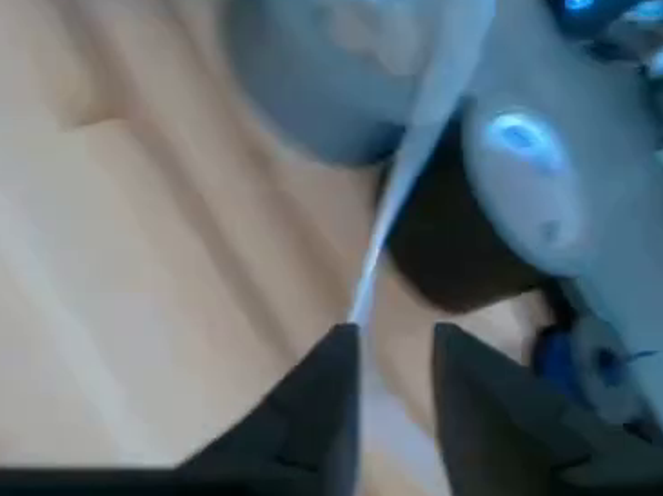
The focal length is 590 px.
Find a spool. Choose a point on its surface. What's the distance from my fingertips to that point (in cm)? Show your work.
Where the fingertips would meet: pixel (402, 353), depth ~ 10.9 cm
Spool: pixel (333, 13), depth ~ 31.1 cm
Ahead = object depth - fingertip depth = 31.1 - 10.9 = 20.2 cm
Right of the fingertips ~ -1.7 cm
Down from the fingertips ~ -14.6 cm
Distance = sqrt(ahead**2 + right**2 + down**2) = sqrt(20.2**2 + (-1.7)**2 + (-14.6)**2) = 25.0 cm
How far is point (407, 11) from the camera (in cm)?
34.5
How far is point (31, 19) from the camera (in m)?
0.25
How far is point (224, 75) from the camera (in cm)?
30.4
